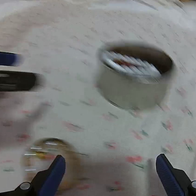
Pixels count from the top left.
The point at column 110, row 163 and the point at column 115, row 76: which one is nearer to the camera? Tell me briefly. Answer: The point at column 110, row 163 sits closer.
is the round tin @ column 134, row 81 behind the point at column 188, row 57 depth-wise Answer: no
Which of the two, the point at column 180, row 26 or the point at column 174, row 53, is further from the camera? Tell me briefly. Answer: The point at column 180, row 26 is deeper.
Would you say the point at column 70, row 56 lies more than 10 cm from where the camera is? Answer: yes
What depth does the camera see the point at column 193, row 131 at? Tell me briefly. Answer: The camera is 12.7 cm from the point at column 193, row 131.
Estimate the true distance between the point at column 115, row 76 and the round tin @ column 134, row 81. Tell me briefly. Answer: It comes to 2.0 cm.
